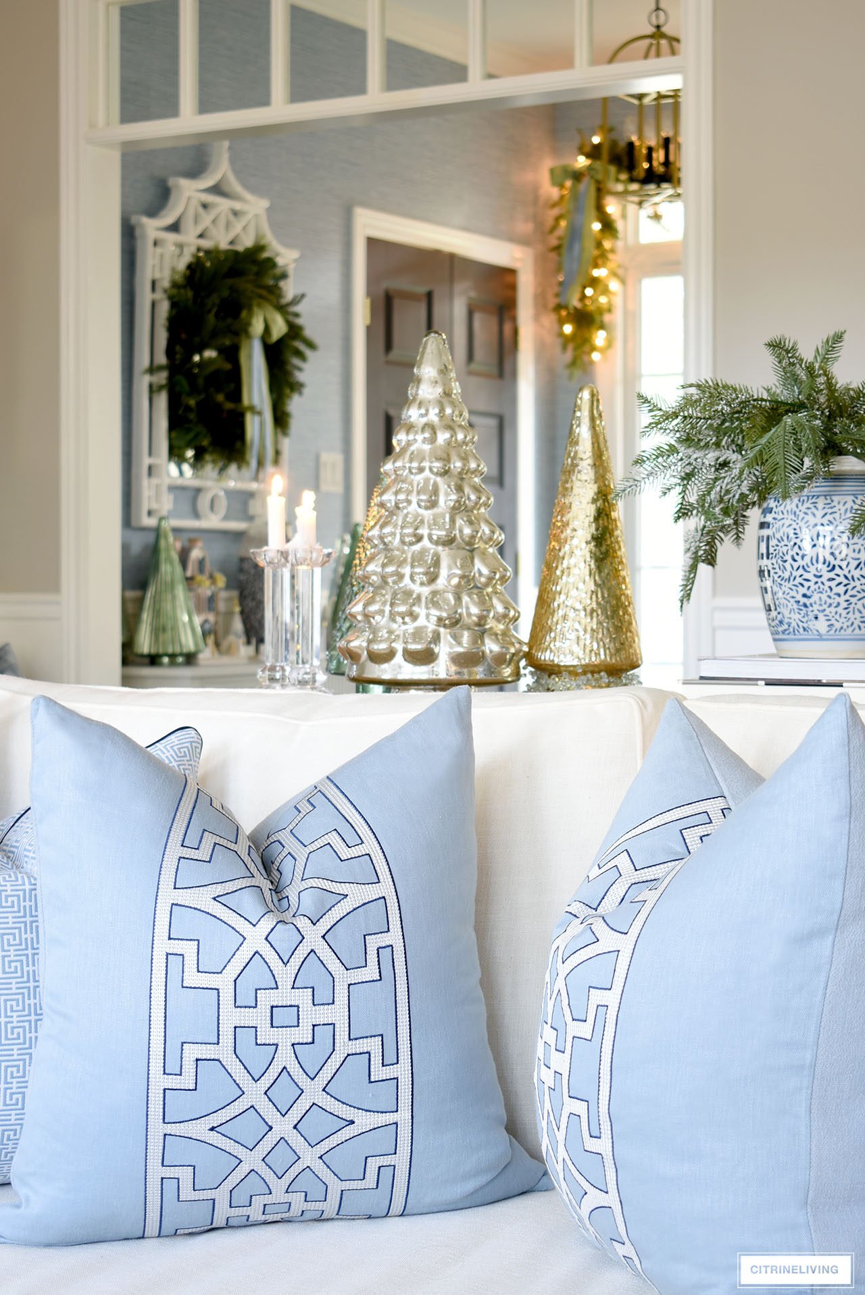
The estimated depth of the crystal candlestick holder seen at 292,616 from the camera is 337 centimeters.
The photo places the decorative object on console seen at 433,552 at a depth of 325 centimeters.
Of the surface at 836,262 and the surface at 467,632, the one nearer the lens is the surface at 467,632.
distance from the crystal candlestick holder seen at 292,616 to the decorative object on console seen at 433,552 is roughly 26 centimeters
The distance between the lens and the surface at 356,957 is 278 centimeters.
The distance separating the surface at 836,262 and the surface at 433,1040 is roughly 218 centimeters.
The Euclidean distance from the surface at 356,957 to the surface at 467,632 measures 63 centimeters.
